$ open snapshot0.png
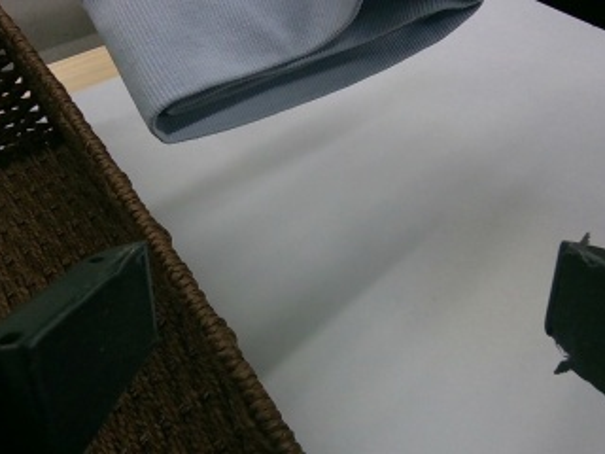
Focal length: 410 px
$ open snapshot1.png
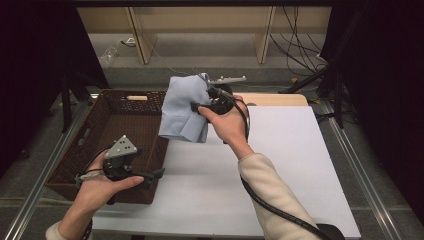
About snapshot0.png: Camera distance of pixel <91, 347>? approx. 2.7 in
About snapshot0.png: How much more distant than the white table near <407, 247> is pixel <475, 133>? approx. 3.0 in
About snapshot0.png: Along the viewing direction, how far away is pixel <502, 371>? approx. 9.9 in
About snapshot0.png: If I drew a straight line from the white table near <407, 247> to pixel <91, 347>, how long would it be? approx. 10.2 in
